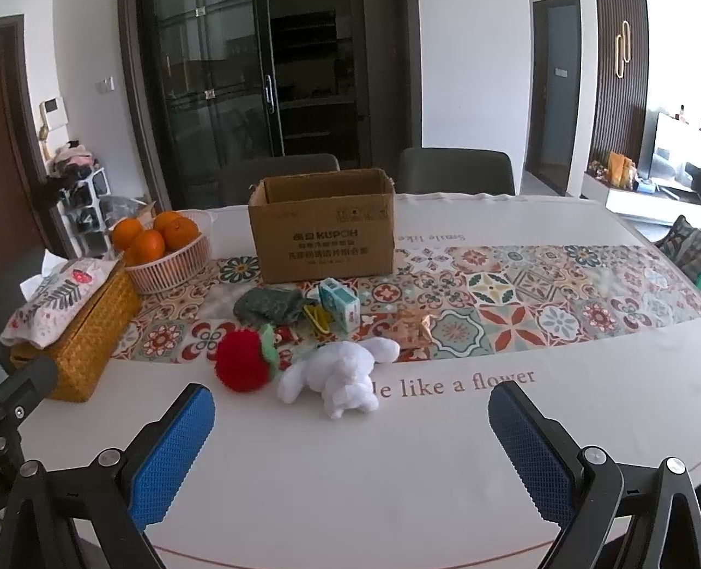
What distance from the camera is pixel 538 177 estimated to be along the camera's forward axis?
3.39m

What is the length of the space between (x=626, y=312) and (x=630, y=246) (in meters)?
0.32

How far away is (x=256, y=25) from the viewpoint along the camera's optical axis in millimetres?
1284

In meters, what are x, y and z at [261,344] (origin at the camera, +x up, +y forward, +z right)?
(-0.074, 0.399, -0.109)

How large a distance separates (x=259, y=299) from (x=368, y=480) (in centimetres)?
31.5

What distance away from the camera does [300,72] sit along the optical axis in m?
1.61

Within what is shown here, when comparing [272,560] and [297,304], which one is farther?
[297,304]

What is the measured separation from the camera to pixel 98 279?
446 mm

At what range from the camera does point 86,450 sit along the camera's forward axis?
0.31 metres

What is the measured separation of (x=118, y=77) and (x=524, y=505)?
227.1 cm

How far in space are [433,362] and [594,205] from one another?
2.835ft

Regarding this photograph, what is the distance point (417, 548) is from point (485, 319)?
0.34 meters

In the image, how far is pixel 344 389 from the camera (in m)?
0.35

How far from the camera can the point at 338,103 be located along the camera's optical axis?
68.60 inches

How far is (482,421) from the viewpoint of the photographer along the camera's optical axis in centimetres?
34.7

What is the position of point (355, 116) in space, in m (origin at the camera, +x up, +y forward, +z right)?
(0.983, 1.790, 0.030)

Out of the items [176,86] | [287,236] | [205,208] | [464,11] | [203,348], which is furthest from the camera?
[205,208]

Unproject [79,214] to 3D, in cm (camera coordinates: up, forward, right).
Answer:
(43.8, 153.1, -166.2)

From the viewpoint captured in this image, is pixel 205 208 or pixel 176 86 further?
pixel 205 208

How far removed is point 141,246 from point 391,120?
5.243ft

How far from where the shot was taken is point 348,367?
0.35 m

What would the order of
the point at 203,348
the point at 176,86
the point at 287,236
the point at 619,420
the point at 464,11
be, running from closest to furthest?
the point at 619,420
the point at 203,348
the point at 287,236
the point at 464,11
the point at 176,86

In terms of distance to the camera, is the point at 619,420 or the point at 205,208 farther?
the point at 205,208
